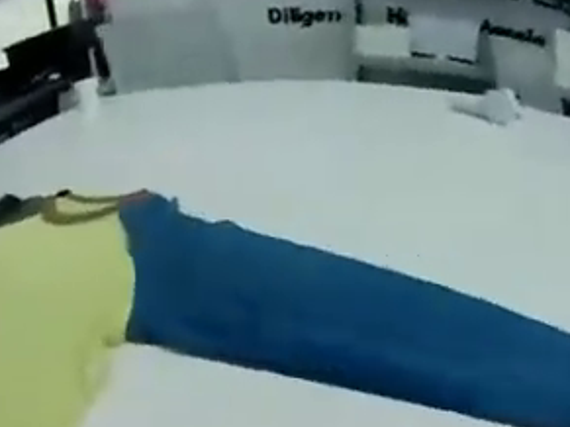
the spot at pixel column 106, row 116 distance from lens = 87.8 cm
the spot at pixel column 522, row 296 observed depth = 26.6 cm
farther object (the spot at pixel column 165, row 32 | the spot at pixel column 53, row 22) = the spot at pixel column 53, row 22
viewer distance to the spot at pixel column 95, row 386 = 20.3 cm
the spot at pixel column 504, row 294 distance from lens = 26.8 cm
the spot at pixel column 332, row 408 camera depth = 19.2 cm
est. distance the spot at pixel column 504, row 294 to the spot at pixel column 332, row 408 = 16.2 cm
